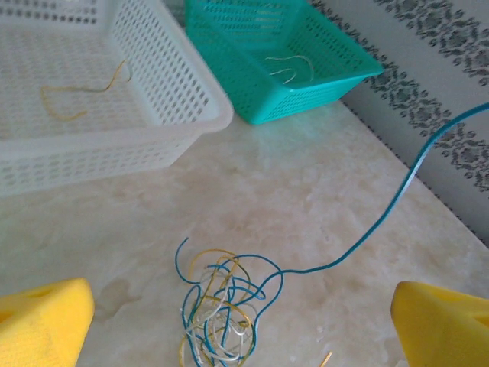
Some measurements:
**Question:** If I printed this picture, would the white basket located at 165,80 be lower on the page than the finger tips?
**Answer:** No.

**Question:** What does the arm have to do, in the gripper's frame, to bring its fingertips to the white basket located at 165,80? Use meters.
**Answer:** Left: 0.095 m, up: 0.026 m and forward: 0.323 m.

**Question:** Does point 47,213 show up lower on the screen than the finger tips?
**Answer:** No.

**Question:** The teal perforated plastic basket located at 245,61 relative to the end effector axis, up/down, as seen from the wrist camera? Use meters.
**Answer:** Up: 0.046 m.

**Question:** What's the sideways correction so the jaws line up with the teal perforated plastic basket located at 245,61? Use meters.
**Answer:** Right: 0.005 m.

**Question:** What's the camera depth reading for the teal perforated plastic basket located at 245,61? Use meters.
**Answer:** 0.400 m.

